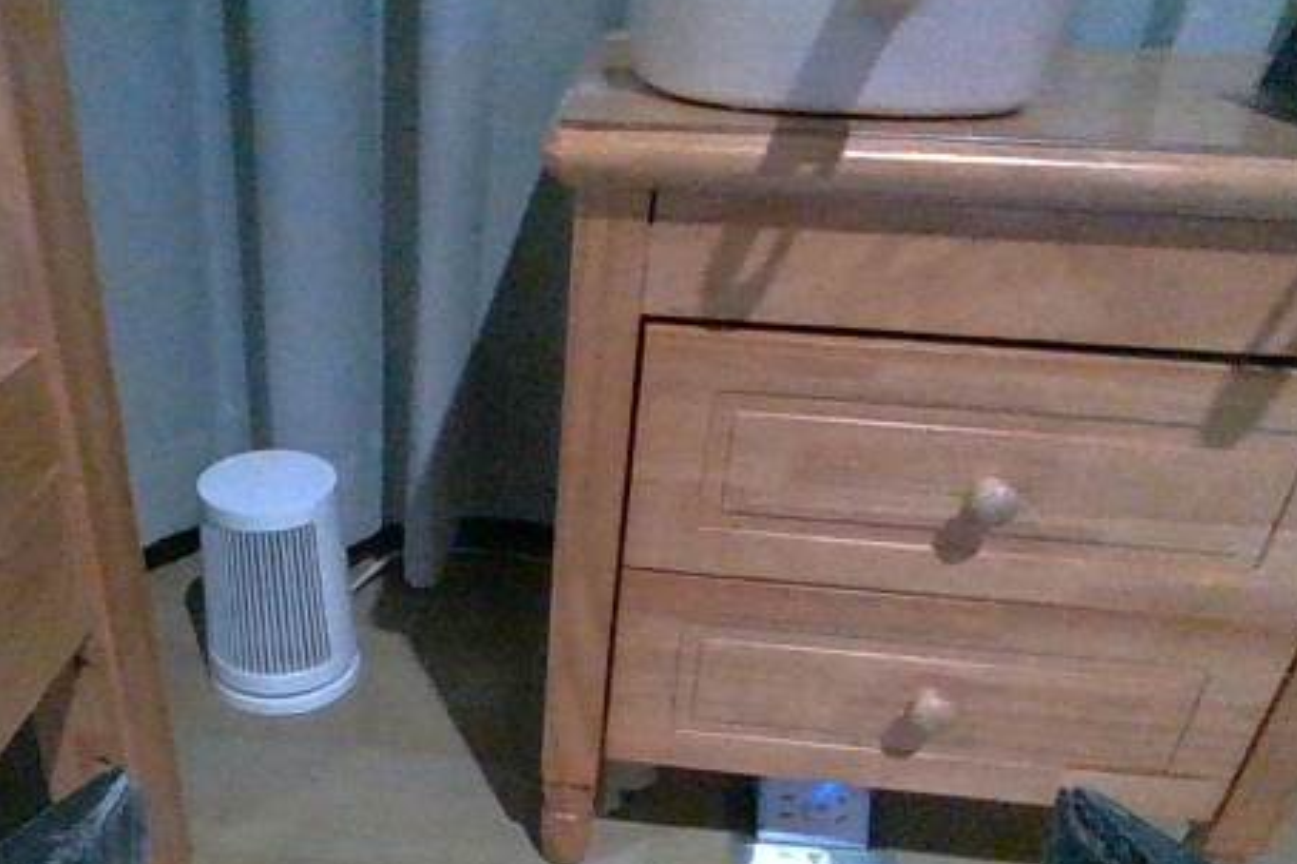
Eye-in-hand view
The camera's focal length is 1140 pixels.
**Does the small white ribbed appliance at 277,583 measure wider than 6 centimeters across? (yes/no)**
Yes.

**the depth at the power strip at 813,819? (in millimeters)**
It's about 786 millimeters away.

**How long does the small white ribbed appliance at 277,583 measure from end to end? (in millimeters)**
About 221 millimeters, I think.

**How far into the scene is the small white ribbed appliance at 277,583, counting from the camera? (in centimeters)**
Roughly 91.6 centimeters from the viewpoint.

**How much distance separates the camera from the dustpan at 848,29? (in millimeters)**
Roughly 522 millimeters.

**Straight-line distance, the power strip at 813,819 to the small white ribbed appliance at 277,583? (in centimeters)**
~44.6 centimeters

